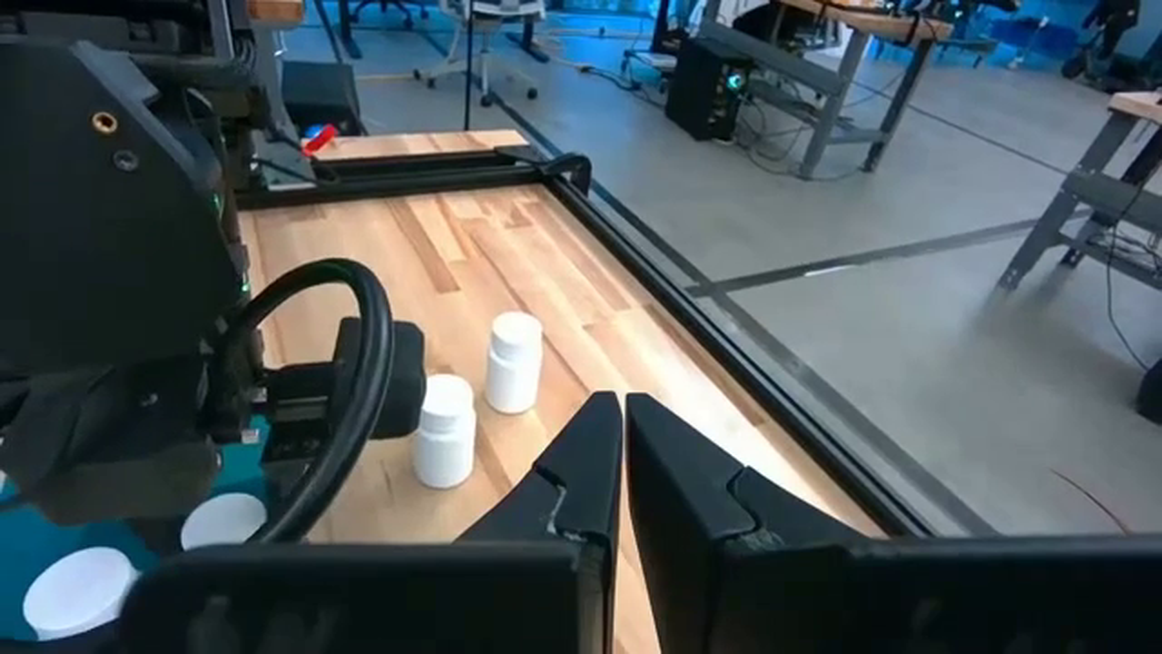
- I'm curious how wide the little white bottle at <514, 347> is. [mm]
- Around 37 millimetres, I'd say.
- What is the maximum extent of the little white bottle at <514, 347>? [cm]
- About 8.0 centimetres.
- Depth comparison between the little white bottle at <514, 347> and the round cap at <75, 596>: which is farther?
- It would be the little white bottle.
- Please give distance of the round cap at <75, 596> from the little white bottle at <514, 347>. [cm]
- Looks like 26.1 centimetres.
